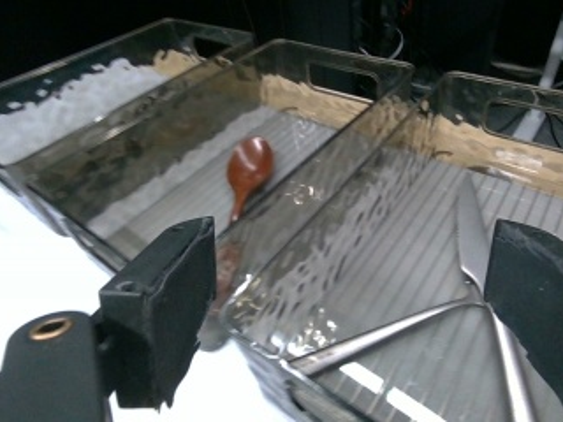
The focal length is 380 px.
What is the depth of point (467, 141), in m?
0.33
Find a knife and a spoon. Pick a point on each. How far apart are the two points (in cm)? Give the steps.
Knife: pixel (472, 232), depth ≈ 27.5 cm
Spoon: pixel (252, 159), depth ≈ 33.5 cm
Offset in the image plane ≈ 17.8 cm
Depth offset = 33.5 − 27.5 = 6.0 cm
Distance = √(offset in the image plane² + depth offset²) = √(17.8² + 6.0²) = 18.8 cm
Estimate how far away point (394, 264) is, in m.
0.27
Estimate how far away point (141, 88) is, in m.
0.48
